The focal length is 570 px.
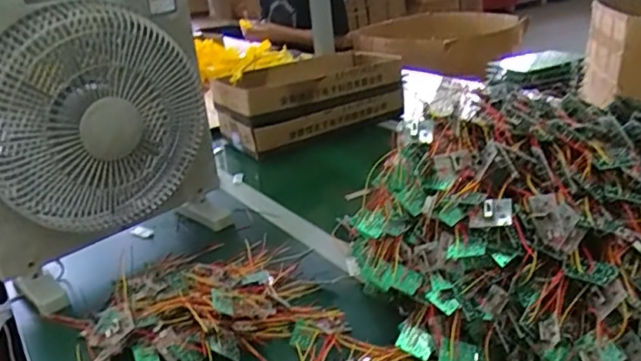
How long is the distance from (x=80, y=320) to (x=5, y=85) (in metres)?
0.31

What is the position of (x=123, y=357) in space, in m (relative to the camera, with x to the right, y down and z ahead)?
(-0.230, 0.207, 0.661)

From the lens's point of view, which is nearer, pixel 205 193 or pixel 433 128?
pixel 433 128

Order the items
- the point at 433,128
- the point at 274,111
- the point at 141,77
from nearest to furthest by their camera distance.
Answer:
1. the point at 433,128
2. the point at 141,77
3. the point at 274,111

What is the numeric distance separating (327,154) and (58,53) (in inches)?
26.43

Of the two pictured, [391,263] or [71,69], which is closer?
[391,263]

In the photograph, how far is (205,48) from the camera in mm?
2229

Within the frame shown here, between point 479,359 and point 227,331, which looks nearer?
point 479,359

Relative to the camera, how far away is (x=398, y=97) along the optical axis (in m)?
1.41

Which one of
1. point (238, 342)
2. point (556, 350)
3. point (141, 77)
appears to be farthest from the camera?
point (141, 77)

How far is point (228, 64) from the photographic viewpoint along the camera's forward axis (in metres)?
2.09

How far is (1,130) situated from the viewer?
74.5 cm

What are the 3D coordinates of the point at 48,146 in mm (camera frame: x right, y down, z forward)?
(-375, -47, 781)

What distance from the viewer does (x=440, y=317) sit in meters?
0.56

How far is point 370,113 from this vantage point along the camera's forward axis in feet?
4.58

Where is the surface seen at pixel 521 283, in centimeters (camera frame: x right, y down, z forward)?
(17.8, 9.2, 50.2)

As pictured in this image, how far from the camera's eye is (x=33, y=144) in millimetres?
776

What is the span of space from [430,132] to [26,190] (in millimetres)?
549

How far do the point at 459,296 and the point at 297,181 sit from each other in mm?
810

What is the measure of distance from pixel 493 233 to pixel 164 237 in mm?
651

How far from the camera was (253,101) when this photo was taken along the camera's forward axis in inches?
47.44

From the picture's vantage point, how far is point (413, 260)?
57.3 cm

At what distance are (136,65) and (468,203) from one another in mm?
536
